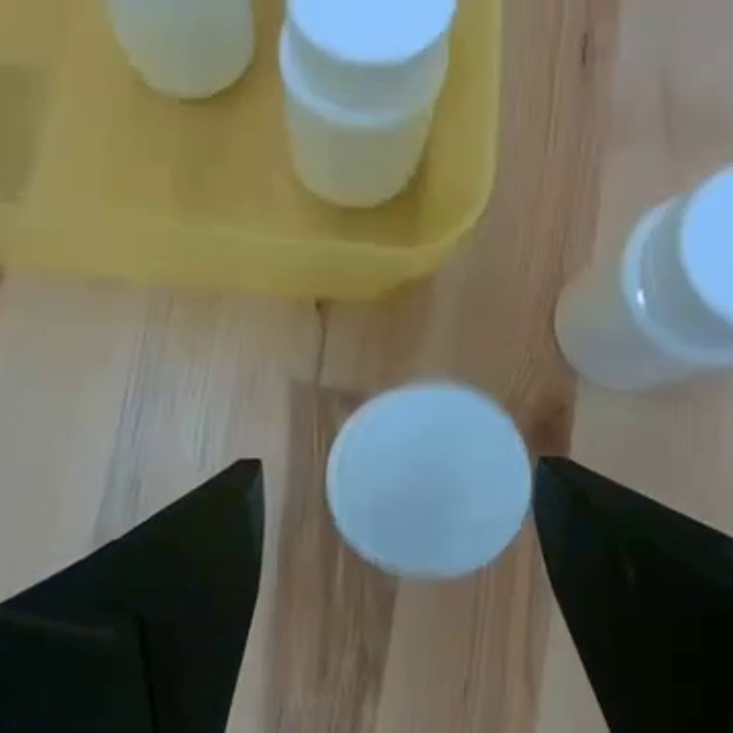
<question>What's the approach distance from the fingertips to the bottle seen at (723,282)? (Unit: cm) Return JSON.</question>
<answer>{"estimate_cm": 2.9}</answer>
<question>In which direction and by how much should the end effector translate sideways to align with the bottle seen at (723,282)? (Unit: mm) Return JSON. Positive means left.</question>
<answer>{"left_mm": -63}</answer>
